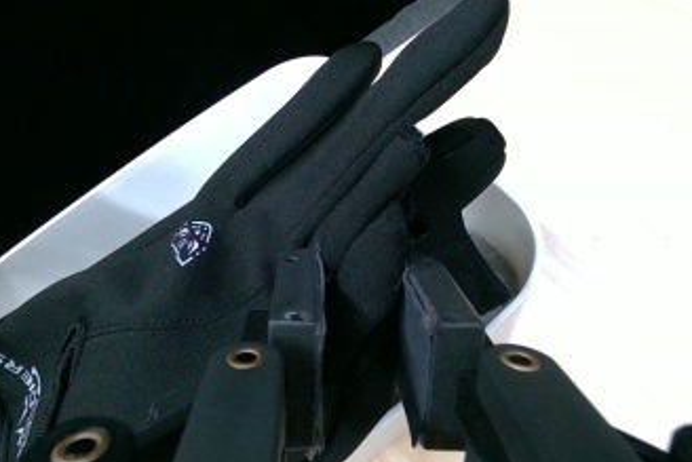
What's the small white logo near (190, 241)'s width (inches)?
0.5
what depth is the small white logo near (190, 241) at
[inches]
4.9
